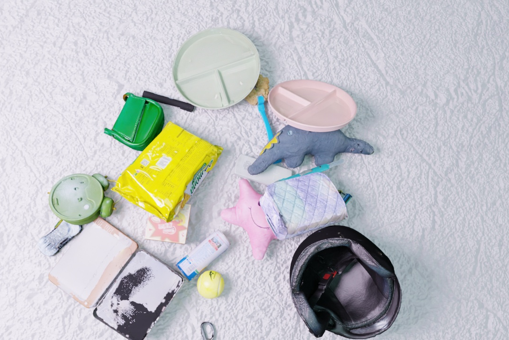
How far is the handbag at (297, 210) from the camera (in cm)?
104.7
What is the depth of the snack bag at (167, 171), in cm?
101.1
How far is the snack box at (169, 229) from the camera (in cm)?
102.9
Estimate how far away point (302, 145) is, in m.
1.08
